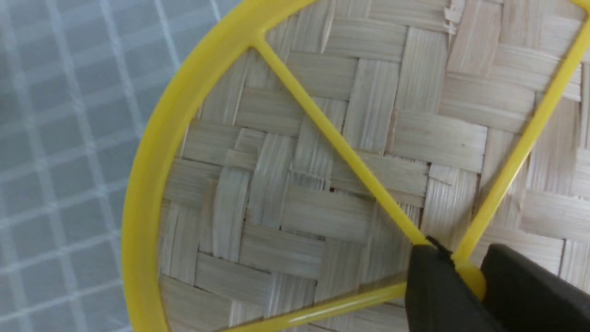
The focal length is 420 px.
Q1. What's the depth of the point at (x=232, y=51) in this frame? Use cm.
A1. Roughly 14.4cm.

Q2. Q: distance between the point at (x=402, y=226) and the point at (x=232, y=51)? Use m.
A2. Roughly 0.082m.

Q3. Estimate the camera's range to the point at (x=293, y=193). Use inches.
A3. Roughly 5.2in.

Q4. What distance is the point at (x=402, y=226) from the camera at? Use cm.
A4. Roughly 12.5cm.

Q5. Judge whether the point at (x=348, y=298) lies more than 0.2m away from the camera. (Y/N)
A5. N.

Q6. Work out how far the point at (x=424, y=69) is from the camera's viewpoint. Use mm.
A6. Roughly 131mm.

